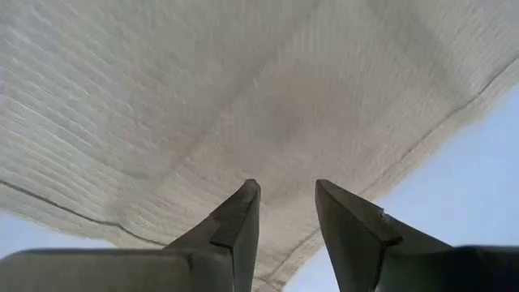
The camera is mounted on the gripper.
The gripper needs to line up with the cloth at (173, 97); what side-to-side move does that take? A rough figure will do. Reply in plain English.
To be in line with the cloth at (173, 97), the fingertips should slide 5 centimeters left.

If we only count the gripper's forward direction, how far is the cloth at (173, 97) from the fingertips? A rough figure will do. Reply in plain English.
The cloth at (173, 97) lies ahead of the gripper tips, along the gripper axis, by 1 centimeter.

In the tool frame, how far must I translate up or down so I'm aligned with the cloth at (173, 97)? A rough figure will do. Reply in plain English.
The gripper's vertical error to the cloth at (173, 97), expressed in its own frame, is 4 centimeters up.

